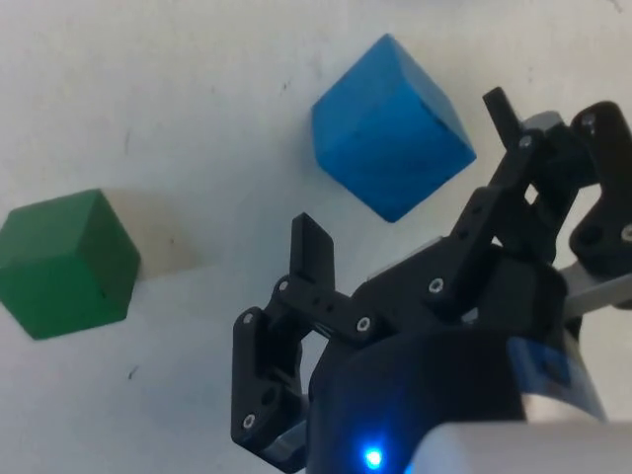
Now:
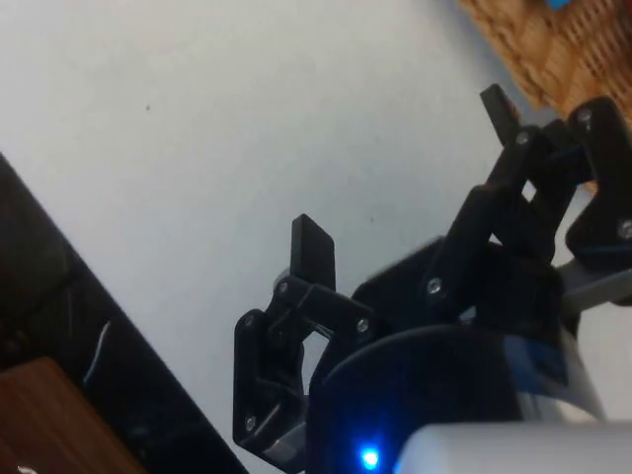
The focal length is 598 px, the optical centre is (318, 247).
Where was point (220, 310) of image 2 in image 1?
out of view
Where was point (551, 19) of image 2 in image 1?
out of view
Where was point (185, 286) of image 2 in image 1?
out of view
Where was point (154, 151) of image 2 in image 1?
out of view
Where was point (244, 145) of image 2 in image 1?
out of view
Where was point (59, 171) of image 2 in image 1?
out of view
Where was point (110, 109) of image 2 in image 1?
out of view
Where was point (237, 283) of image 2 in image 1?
out of view
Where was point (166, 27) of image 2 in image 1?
out of view
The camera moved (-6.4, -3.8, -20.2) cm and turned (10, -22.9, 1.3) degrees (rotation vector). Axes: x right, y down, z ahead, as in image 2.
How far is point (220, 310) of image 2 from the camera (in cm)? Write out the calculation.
Same point in image 1: out of view, so can't triangulate
Depth ≈ 58.3 cm
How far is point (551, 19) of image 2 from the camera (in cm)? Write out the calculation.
Same point in image 1: out of view, so can't triangulate
Depth ≈ 36.9 cm
